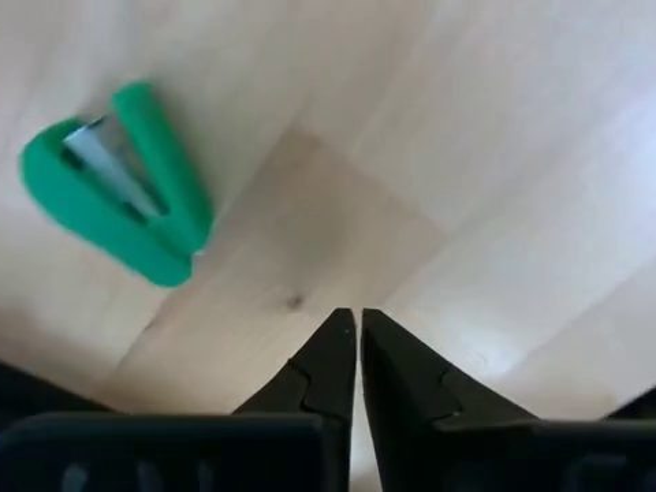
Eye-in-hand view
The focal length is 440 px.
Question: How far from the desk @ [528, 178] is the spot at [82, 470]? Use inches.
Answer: 4.0in

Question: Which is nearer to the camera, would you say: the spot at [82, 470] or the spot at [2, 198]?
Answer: The spot at [82, 470]

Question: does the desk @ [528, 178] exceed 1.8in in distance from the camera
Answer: Yes

